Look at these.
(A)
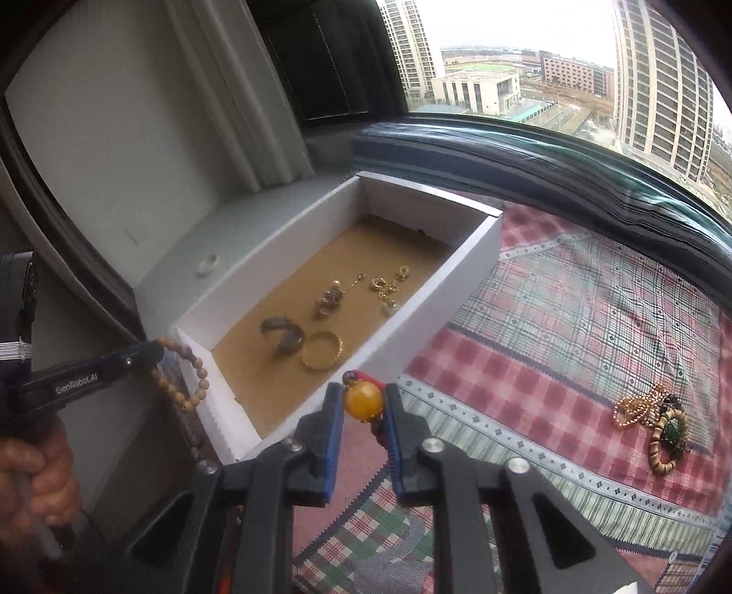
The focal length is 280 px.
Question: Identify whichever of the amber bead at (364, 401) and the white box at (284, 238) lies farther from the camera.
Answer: The white box.

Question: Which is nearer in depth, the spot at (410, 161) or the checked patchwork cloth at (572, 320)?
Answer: The checked patchwork cloth at (572, 320).

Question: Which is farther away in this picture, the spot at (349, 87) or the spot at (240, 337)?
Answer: The spot at (349, 87).

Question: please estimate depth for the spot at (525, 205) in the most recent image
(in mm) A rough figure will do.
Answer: Around 470 millimetres.

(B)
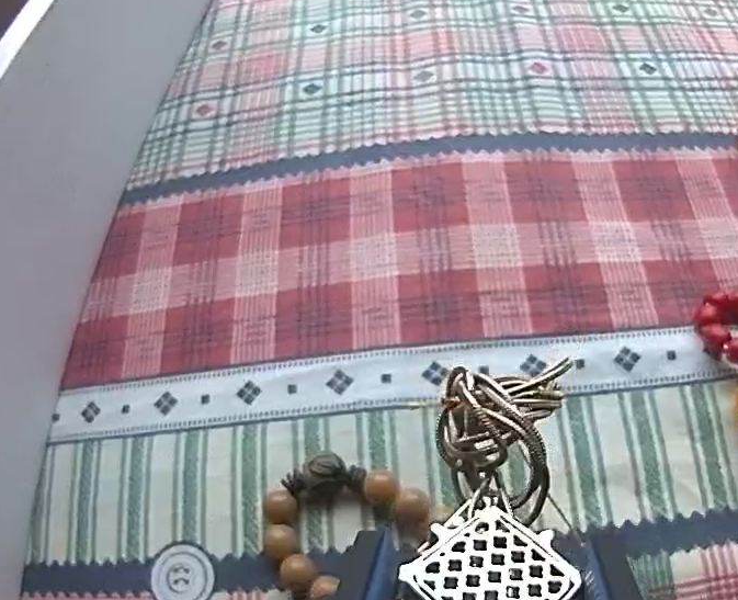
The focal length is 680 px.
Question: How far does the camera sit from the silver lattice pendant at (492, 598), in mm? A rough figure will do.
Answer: Around 105 millimetres.

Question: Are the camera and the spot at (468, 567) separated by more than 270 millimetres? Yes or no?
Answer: No.

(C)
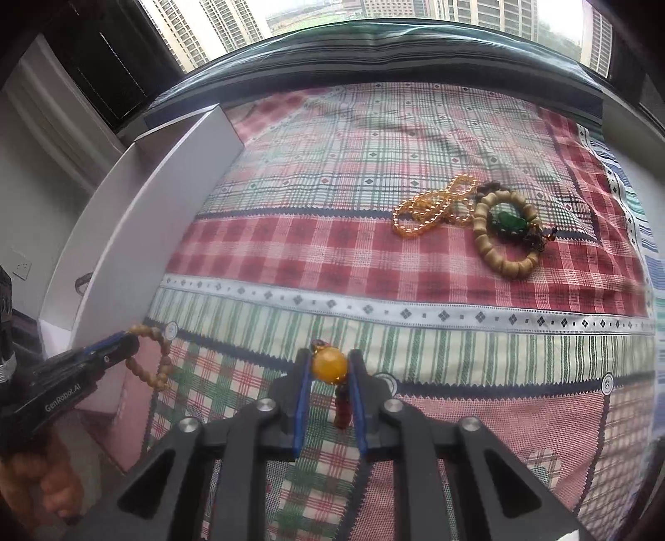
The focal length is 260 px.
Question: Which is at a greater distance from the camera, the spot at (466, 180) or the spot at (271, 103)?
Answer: The spot at (271, 103).

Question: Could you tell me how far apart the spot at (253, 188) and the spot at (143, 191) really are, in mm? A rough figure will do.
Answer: Around 152 millimetres.

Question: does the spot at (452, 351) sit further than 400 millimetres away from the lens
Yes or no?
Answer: No.

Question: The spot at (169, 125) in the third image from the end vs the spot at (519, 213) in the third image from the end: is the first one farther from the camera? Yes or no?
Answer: Yes.

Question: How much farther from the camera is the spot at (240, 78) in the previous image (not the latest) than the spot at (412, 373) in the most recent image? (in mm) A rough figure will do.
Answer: 138 millimetres.

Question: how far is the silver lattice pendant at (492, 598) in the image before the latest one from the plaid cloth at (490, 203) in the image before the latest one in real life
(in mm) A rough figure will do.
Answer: Around 179 millimetres.

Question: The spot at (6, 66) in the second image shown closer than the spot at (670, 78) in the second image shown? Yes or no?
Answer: Yes.

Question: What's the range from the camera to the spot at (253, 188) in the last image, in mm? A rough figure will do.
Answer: Around 320 millimetres.

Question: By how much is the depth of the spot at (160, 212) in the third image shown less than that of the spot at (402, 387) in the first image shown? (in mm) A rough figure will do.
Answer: 80 millimetres.

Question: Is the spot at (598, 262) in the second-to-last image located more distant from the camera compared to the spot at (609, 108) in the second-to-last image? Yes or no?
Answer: No.

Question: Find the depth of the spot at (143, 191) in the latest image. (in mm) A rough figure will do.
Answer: Around 238 millimetres.

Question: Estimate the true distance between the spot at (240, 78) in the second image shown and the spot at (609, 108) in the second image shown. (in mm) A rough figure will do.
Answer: Around 177 millimetres.

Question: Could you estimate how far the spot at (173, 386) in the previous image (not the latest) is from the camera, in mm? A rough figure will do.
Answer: Around 240 millimetres.

